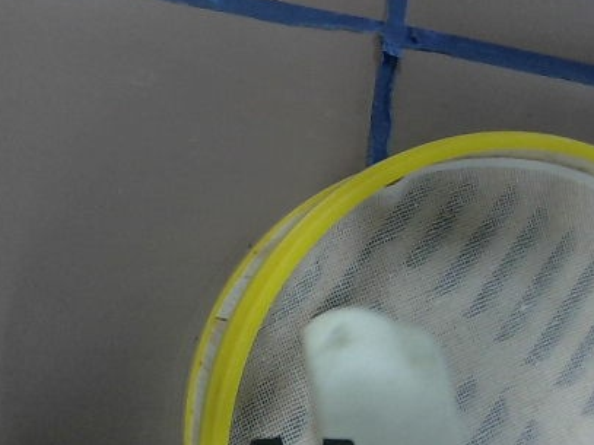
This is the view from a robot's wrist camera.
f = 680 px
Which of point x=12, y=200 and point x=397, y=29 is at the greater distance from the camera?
point x=397, y=29
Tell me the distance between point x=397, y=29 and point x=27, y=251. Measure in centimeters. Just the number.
18
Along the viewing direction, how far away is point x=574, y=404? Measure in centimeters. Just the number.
26
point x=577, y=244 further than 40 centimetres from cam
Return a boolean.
False
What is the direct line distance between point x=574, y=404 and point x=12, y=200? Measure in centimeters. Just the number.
22
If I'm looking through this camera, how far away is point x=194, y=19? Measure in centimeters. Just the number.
28
